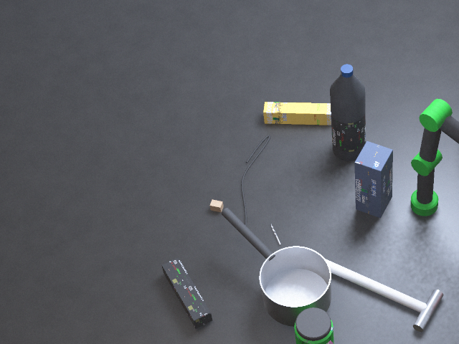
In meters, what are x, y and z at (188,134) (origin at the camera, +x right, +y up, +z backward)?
(-0.110, 0.102, -3.216)

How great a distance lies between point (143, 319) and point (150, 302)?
0.159 feet

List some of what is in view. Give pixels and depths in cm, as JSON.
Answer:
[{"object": "hammer", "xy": [393, 294], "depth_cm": 281.7}, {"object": "box", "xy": [186, 293], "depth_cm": 285.9}]

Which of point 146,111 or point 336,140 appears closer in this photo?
point 336,140

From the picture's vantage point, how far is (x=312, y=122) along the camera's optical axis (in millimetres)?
3187

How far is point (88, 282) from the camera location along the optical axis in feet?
9.687

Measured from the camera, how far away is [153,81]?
3.349 metres

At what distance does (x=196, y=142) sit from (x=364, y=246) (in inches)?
22.23

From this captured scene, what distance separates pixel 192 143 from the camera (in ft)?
10.482

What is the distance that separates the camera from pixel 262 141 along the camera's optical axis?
317.0cm

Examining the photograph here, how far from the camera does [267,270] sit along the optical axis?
2.857 meters

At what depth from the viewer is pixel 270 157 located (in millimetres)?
3140

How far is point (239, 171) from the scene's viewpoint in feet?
10.238

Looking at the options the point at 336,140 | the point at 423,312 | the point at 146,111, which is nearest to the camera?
the point at 423,312

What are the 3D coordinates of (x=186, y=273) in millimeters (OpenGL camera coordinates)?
(-106, -249, -2895)

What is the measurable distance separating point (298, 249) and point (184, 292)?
29.6cm

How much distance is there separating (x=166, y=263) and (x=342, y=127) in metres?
0.564

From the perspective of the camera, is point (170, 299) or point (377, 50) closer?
point (170, 299)
